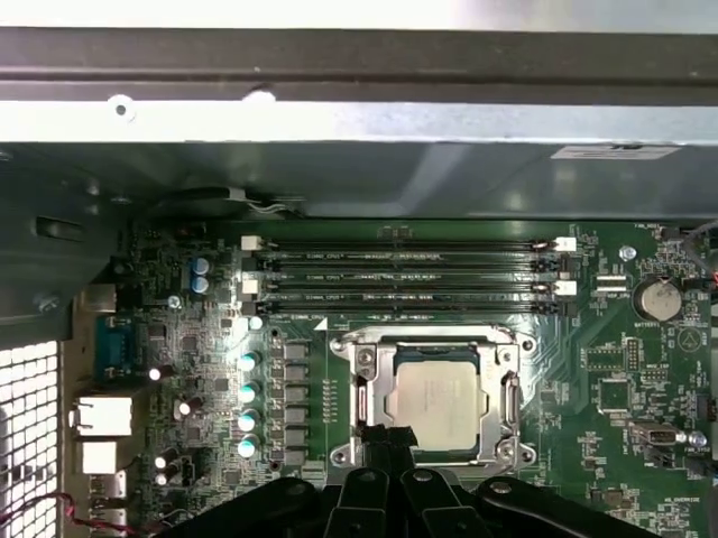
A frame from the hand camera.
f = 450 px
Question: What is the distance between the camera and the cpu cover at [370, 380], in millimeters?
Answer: 216 mm.

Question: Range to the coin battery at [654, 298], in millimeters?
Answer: 218 mm.

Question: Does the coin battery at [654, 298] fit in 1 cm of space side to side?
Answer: No.

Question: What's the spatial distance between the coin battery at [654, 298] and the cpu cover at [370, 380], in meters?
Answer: 0.147 m.

